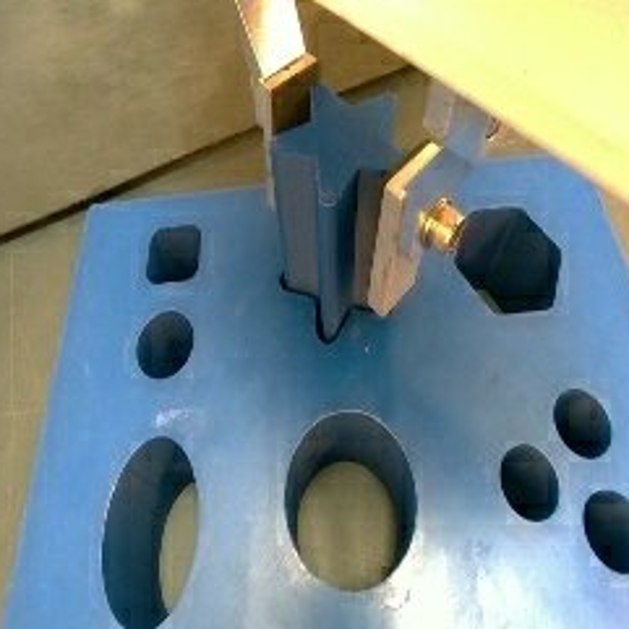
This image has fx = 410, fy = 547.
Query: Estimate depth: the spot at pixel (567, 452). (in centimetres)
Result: 13.6 cm
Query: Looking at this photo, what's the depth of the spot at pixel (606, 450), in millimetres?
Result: 136 mm
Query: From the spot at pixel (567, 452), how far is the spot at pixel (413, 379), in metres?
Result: 0.053 m
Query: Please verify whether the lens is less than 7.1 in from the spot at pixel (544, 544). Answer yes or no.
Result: yes
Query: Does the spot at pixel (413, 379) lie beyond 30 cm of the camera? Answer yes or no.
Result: no
